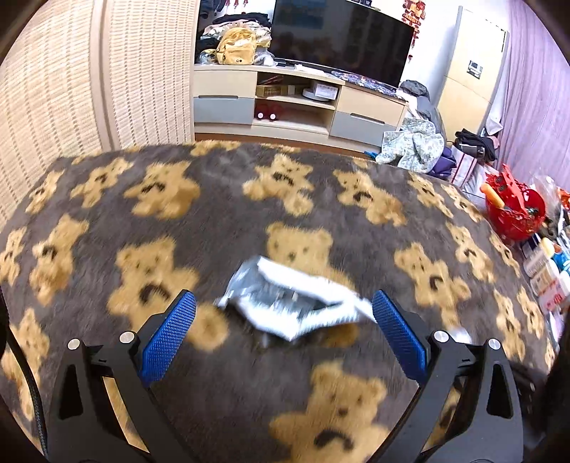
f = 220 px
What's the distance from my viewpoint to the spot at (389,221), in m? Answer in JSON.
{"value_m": 0.283}
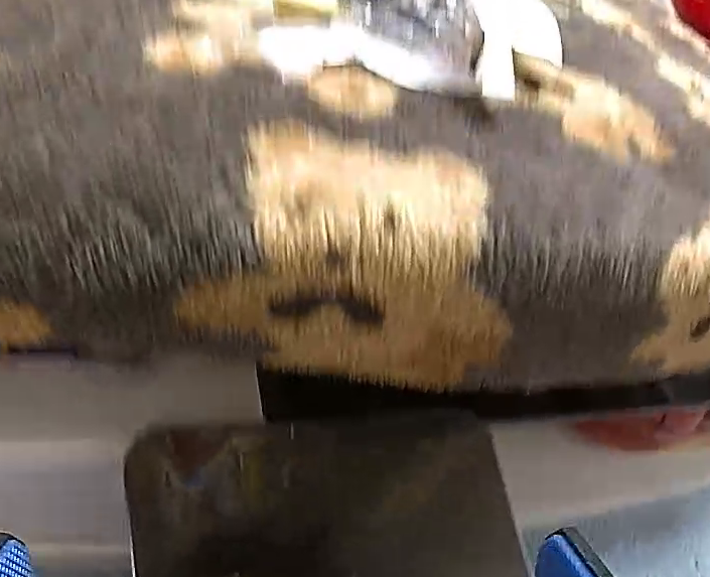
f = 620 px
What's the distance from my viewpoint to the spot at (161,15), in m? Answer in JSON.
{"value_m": 0.243}
